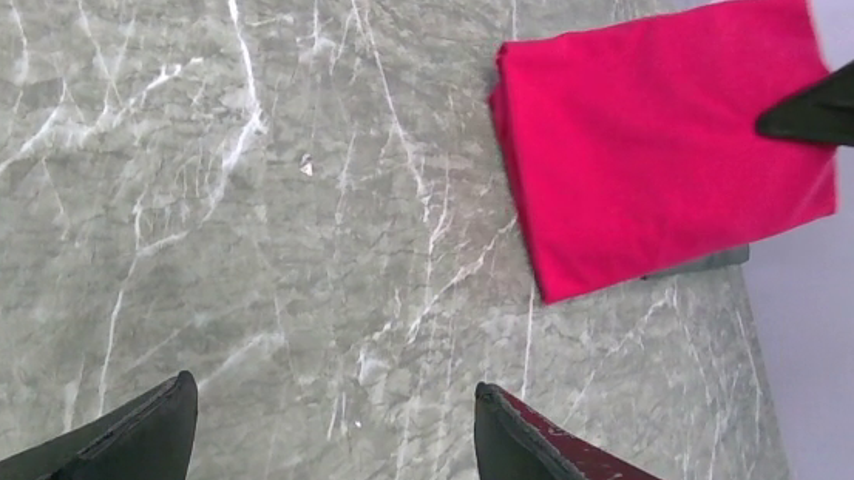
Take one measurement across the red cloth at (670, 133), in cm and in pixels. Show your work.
Real span ≈ 18.0 cm
Opposite edges: (641, 21), (702, 255)
Span in pixels = √((702 − 641)² + (255 − 21)²) = 242 px
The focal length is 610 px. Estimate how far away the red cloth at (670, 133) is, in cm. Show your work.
Depth = focal length × real span ÷ span in pixels = 610 × 18.0 ÷ 242 = 45.4 cm
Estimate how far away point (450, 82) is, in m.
0.470
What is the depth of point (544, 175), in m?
0.469
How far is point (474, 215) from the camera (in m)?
0.456
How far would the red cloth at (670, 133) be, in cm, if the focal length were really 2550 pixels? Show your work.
Depth = focal length × real span ÷ span in pixels = 2550 × 18.0 ÷ 242 = 189.7 cm
